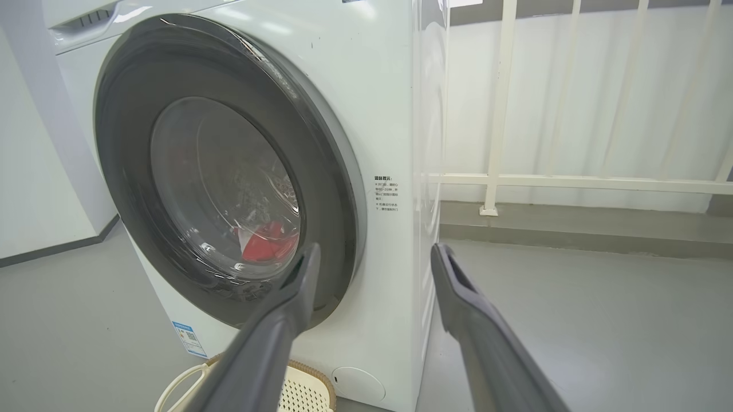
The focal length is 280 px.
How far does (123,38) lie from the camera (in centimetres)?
33.3

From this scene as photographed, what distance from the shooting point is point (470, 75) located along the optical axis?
1.190m

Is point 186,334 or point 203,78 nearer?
point 203,78

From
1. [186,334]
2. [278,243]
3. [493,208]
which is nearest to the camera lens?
[278,243]

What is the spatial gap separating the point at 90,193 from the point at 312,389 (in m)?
1.903

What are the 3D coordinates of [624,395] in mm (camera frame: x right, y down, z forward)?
(559, 359, 567)

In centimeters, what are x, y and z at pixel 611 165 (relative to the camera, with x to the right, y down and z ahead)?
(101.6, -26.0, 111.4)

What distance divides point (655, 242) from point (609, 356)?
0.640 meters

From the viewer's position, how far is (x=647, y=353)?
0.647 meters

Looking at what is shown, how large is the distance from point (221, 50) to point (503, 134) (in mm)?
1133

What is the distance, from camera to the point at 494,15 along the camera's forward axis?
1.085 m

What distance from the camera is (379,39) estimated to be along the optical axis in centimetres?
28.8

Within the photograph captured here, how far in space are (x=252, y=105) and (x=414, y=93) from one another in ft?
0.628

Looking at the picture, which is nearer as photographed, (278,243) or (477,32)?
(278,243)

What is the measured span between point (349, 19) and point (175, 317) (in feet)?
2.395

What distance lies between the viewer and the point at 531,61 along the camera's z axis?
1.100 m

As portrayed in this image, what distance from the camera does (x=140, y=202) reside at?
504 millimetres

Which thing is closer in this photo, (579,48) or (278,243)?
(278,243)

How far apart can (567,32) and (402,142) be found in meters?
1.193

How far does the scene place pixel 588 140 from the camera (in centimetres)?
112.4

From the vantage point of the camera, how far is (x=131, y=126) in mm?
425

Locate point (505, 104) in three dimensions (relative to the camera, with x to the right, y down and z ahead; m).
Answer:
(0.561, -0.494, 1.099)

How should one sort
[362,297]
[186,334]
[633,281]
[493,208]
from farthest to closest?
1. [493,208]
2. [633,281]
3. [186,334]
4. [362,297]
